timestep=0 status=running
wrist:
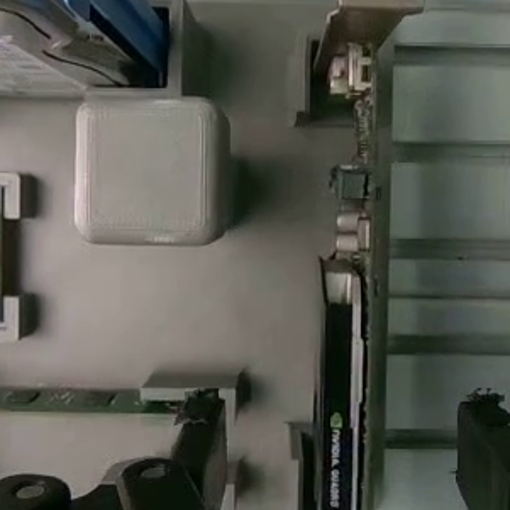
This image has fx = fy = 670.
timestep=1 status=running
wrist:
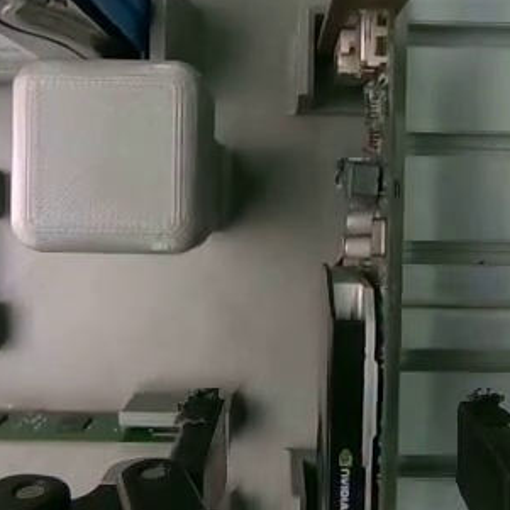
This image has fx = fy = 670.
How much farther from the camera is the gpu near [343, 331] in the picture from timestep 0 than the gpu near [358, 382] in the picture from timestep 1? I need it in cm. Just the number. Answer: 3.1
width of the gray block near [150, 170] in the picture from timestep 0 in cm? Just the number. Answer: 3.0
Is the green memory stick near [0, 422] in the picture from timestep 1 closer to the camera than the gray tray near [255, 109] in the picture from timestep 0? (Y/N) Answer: Y.
